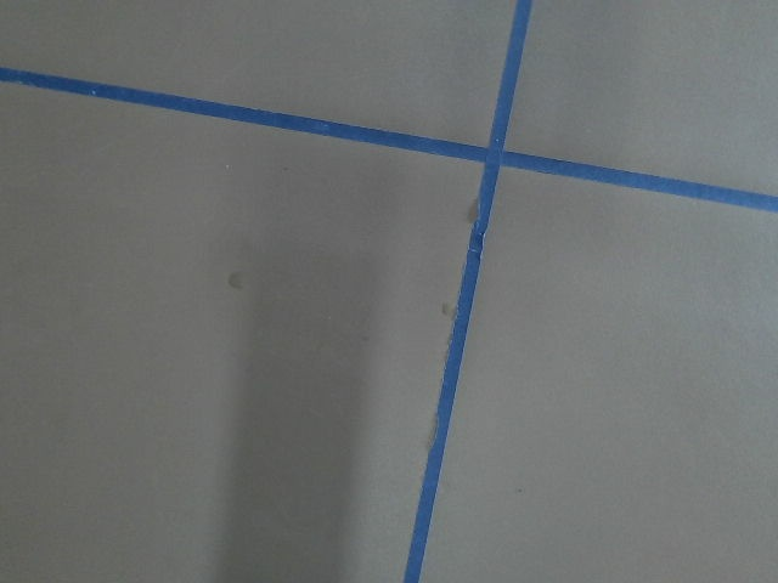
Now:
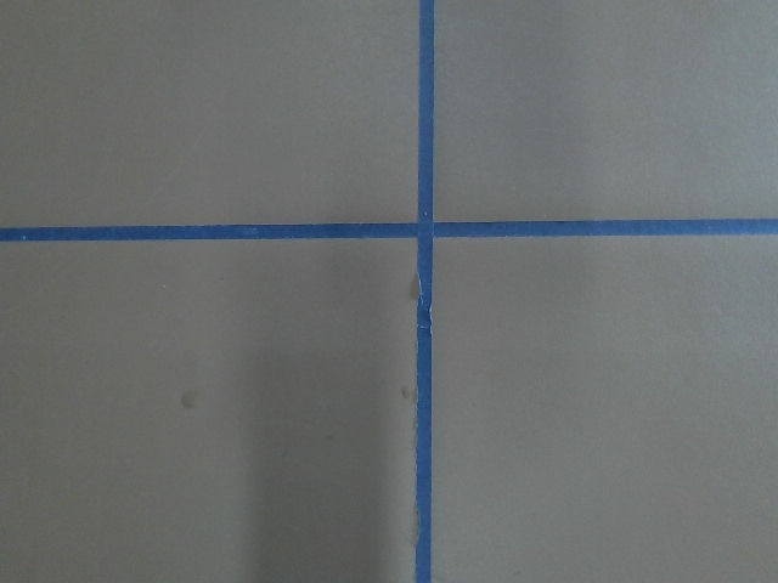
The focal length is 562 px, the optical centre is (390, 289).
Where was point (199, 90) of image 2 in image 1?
out of view
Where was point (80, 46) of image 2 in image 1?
out of view
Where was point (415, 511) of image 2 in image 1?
[434, 420]
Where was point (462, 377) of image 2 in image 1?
[502, 304]
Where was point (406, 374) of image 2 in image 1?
[449, 292]
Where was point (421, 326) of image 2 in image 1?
[472, 249]
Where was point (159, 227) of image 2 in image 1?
[231, 107]
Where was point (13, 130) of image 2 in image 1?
out of view
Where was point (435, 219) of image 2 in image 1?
[506, 147]
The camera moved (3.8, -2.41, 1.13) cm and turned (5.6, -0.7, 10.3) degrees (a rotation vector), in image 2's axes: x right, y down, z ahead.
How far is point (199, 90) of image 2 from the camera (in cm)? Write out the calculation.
Match in image 1: out of view, so can't triangulate
Estimated depth ≈ 40.1 cm
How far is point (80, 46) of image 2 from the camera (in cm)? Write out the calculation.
Match in image 1: out of view, so can't triangulate
Estimated depth ≈ 41.3 cm
